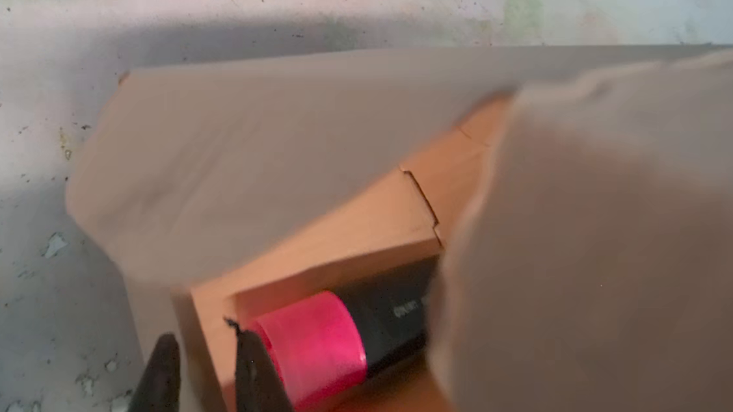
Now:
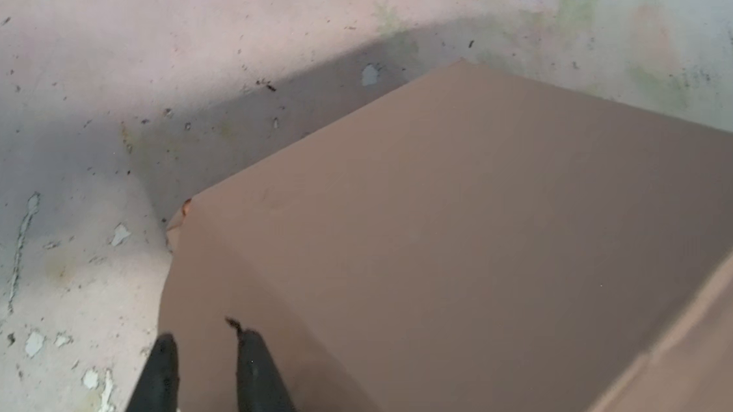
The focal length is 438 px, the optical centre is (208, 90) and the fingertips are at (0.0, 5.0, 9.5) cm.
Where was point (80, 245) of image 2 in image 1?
[9, 258]
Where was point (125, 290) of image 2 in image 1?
[59, 308]
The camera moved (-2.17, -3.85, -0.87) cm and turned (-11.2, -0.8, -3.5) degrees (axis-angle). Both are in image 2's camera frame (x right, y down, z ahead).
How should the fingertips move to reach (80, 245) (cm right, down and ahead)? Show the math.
Match in image 1: (9, 258)
Lens distortion: small
With the camera's turn undone = (9, 258) rotated by (11.2, 0.8, 3.5) degrees = (19, 154)
Disparity in y = 154 − 245 = -91 px
Pixels from centre = 154 − 90 = 64 px
Depth = (focal length × move down − pixels from centre × move ahead) ÷ disparity = (438 × (-3.85) − 64 × (-0.87)) ÷ (-91) = (-1686.3 − (-55.68)) ÷ (-91) = -1630.62 ÷ (-91) = 17.9 cm
Right of the camera ≈ -5.2 cm
Down from the camera ≈ 5.9 cm
From the fingertips = (right, down, depth) − fingertips = (-5.2, 5.9, 17.9) − (0.0, 5.0, 9.5) = (-5.2, 0.9, 8.4) cm
Between the fingers? no
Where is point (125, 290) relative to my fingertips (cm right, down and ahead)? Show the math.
Match in image 1: (59, 308)
Lens distortion: small
With the camera's turn undone = (59, 308) rotated by (11.2, 0.8, 3.5) degrees = (66, 200)
Disparity in y = 200 − 290 = -90 px
Pixels from centre = 200 − 90 = 110 px
Depth = (focal length × move down − pixels from centre × move ahead) ÷ disparity = (438 × (-3.85) − 110 × (-0.87)) ÷ (-90) = (-1686.3 − (-95.7)) ÷ (-90) = -1590.6 ÷ (-90) = 17.7 cm
Right of the camera ≈ -3.3 cm
Down from the camera ≈ 7.5 cm
From the fingertips = (right, down, depth) − fingertips = (-3.3, 7.5, 17.7) − (0.0, 5.0, 9.5) = (-3.3, 2.5, 8.2) cm
Between the fingers? no
